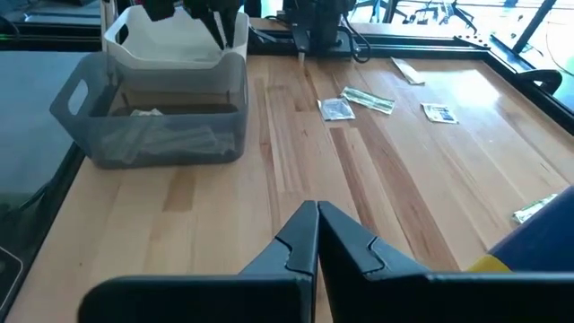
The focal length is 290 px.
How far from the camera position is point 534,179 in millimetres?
394

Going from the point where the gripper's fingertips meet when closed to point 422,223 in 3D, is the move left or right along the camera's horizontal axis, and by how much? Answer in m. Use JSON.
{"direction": "right", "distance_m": 0.138}

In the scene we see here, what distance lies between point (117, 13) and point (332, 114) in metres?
0.383

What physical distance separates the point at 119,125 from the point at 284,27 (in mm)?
463

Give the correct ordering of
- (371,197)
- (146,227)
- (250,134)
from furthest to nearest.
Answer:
(250,134), (371,197), (146,227)

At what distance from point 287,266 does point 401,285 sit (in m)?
0.024

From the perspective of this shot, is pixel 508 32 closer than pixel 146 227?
No

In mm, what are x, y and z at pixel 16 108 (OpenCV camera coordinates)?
(-392, -77, 409)

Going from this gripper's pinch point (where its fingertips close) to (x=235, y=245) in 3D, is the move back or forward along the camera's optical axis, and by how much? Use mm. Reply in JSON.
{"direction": "forward", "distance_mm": 182}

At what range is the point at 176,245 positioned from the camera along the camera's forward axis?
285mm

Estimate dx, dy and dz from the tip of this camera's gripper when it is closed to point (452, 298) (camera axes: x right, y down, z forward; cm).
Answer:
(0.9, -0.2, -7.4)

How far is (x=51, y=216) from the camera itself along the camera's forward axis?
0.961 feet

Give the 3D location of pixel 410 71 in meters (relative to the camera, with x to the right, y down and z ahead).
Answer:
(0.234, -0.181, 0.573)

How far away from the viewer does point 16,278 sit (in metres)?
0.242

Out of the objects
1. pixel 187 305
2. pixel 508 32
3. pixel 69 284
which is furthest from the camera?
pixel 508 32

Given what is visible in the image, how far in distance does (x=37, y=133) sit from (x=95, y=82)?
0.103 m

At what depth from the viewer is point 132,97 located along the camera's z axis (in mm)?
422

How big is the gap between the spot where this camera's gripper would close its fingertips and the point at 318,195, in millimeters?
237

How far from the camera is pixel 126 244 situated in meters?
0.281

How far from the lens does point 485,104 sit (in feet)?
1.690

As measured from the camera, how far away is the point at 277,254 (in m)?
0.066

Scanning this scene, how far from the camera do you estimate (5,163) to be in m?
0.335

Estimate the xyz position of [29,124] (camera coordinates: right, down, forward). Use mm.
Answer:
(-355, -52, 388)

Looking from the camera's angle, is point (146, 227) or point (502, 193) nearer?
point (146, 227)

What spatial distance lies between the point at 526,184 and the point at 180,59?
22.16 inches

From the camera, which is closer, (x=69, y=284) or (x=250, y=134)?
(x=69, y=284)

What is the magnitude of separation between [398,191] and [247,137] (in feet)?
0.689
